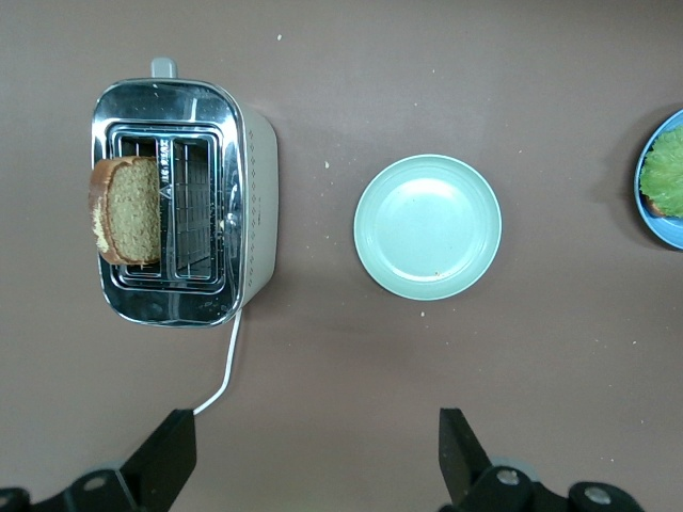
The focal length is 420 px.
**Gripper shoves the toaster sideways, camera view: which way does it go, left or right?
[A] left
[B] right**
A

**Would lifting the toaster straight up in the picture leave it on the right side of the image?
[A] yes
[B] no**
B

